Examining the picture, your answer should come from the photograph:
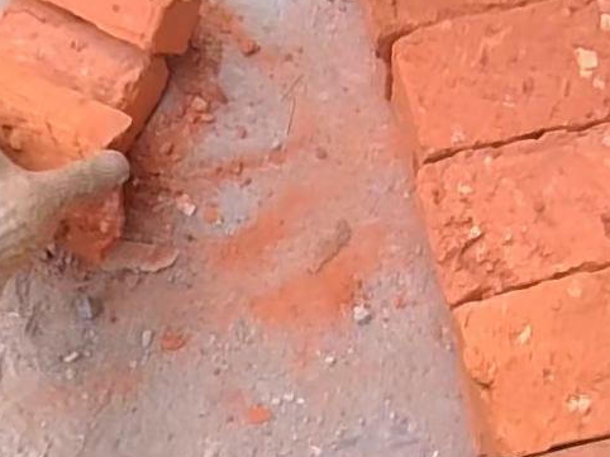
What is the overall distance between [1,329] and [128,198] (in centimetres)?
14.5

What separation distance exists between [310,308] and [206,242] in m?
0.104

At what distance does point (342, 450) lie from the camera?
1.776ft

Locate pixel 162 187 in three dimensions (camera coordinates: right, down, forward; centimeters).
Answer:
(-11.9, -3.3, 62.4)

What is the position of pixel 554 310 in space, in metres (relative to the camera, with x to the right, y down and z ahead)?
(0.162, 0.054, 0.458)

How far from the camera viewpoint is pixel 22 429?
56.3cm

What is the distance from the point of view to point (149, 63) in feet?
2.019

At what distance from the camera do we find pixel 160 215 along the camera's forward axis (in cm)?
61.6

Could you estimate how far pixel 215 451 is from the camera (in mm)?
546

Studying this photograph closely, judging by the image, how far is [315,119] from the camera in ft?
2.105

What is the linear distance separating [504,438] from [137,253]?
32.9 cm

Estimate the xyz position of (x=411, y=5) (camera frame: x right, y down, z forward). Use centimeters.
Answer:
(8.2, -16.6, 55.7)

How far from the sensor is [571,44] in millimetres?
533

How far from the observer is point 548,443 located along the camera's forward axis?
434mm

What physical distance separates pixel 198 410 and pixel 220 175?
0.199 m

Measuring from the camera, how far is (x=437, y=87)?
0.531 m
